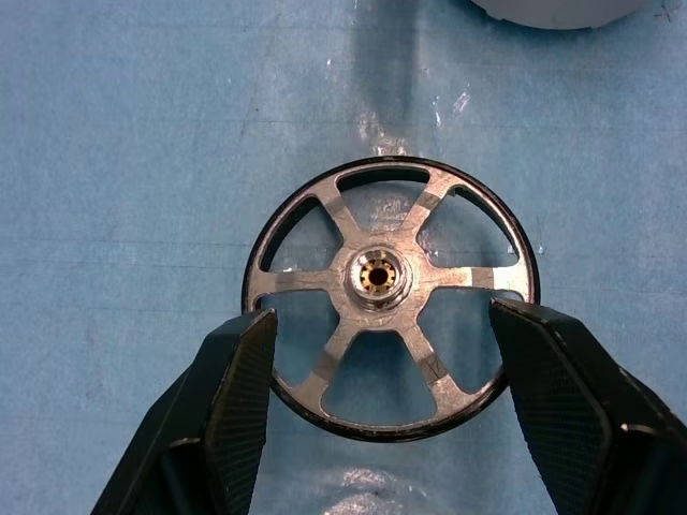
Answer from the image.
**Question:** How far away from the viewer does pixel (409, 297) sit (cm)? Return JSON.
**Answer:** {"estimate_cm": 11.4}

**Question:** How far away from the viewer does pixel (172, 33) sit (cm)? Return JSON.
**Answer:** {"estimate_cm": 15.9}

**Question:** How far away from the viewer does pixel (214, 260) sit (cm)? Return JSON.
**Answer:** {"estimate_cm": 14.8}

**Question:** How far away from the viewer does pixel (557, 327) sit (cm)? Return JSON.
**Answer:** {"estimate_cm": 7.9}

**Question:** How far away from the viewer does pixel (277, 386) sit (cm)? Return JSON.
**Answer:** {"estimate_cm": 12.0}

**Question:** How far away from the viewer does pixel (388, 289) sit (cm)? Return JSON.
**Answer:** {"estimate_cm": 11.5}

